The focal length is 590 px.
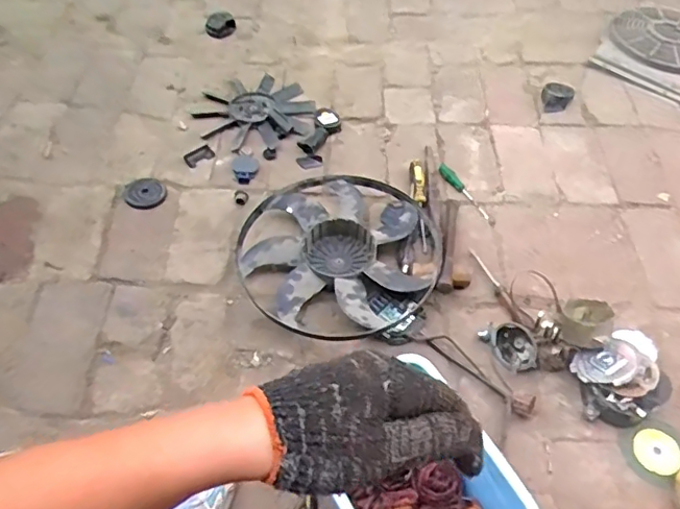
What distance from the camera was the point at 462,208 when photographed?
1.167m

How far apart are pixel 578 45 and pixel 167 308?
4.091 ft

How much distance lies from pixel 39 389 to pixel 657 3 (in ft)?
5.906

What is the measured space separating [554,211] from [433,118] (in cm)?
35.2

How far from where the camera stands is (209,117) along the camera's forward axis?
1327 mm

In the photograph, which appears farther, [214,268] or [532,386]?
[214,268]

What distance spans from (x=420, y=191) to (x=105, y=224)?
613 millimetres

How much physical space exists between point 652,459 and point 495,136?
721mm

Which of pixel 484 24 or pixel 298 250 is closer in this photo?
pixel 298 250

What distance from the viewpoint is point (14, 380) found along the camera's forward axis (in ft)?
3.083

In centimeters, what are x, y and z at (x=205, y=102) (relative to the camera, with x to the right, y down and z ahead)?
(-29.9, -33.9, 131.2)

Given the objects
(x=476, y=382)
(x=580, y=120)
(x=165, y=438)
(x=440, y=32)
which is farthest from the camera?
(x=440, y=32)

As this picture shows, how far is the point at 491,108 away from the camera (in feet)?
4.463

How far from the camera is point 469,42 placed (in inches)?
60.68

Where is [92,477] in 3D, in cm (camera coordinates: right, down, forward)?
(-11.8, 10.6, 28.0)

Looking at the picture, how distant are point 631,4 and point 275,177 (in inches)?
46.47

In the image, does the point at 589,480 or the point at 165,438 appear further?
the point at 589,480

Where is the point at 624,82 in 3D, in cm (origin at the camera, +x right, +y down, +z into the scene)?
(69.4, -41.9, 143.5)

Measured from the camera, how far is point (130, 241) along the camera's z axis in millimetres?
1041

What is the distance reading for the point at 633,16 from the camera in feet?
5.170

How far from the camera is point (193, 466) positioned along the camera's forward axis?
0.289m

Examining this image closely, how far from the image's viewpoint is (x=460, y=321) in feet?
3.321

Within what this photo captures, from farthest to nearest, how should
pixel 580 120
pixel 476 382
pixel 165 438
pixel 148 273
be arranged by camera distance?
pixel 580 120 → pixel 148 273 → pixel 476 382 → pixel 165 438
